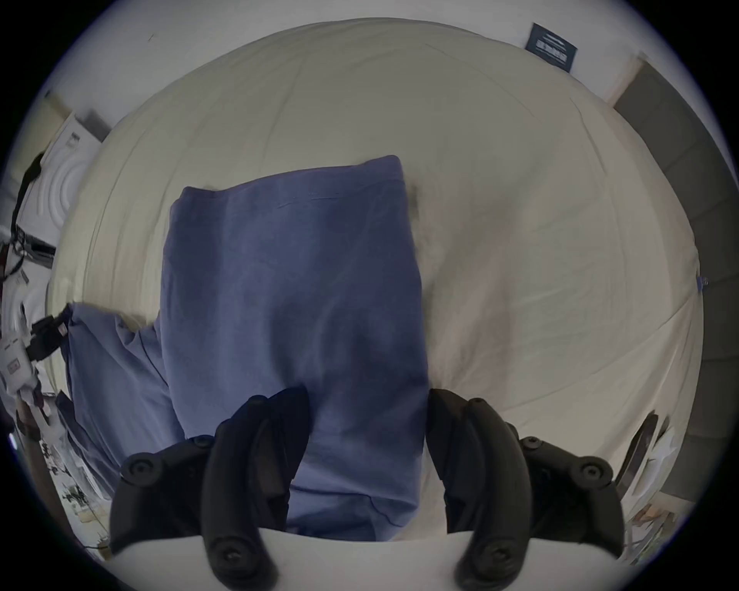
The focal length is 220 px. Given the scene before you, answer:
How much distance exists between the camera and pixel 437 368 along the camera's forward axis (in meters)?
0.097

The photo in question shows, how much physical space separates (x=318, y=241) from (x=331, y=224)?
0.039ft

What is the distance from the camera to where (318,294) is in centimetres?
11.0

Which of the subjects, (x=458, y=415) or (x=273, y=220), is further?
(x=273, y=220)

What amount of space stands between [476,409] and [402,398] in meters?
0.038

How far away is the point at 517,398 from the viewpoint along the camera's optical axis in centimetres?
9.3

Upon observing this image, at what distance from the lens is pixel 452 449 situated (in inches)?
3.02

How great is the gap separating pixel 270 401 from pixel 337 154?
14.3 centimetres

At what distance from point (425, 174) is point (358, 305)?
8.5 cm

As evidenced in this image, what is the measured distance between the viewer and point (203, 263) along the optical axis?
120 mm

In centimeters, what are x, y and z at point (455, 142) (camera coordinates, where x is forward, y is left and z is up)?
(11.7, -5.8, 10.4)

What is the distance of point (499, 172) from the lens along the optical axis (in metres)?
0.113

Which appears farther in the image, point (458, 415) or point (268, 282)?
point (268, 282)

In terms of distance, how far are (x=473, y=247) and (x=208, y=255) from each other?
165 millimetres

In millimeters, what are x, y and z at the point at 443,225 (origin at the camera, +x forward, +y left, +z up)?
(108, -39, 37)

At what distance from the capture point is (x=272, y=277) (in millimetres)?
114

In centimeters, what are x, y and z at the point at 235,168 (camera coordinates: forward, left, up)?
(12.0, 9.6, 9.1)

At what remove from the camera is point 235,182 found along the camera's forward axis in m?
0.118

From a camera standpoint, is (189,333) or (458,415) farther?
(189,333)

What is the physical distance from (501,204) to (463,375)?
10.1 cm

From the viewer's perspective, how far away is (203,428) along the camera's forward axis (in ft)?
0.361
